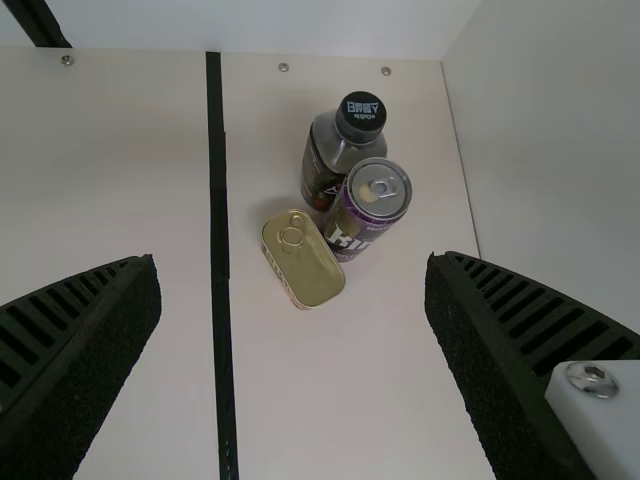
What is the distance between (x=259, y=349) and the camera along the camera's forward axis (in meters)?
0.41

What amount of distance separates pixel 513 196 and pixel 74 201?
47.7cm

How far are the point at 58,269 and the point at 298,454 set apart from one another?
0.31 meters

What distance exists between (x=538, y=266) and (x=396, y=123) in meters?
0.25

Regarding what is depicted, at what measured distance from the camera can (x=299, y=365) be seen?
0.41m

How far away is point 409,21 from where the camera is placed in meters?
0.48

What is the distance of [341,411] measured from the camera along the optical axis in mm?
408

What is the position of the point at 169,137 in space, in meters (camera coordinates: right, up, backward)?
(-0.176, 0.119, -0.457)

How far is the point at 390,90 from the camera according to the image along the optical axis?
530mm

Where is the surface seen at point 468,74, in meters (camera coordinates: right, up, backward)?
(0.188, 0.209, -0.496)

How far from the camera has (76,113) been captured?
44.6 centimetres

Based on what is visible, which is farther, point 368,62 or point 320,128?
point 368,62

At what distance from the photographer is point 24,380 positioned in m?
0.06

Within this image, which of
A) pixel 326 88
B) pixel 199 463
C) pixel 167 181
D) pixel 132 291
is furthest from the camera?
pixel 326 88

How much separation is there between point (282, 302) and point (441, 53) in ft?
1.32

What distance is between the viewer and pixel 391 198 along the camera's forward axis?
0.32 m

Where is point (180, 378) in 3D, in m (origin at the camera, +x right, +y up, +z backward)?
(-0.140, -0.139, -0.390)

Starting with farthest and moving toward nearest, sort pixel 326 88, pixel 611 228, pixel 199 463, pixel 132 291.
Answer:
pixel 326 88 → pixel 199 463 → pixel 611 228 → pixel 132 291

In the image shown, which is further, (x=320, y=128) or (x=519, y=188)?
(x=519, y=188)

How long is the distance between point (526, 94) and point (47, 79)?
0.53m

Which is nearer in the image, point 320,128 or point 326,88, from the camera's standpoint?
point 320,128

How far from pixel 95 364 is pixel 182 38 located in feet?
1.62

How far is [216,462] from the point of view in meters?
0.38
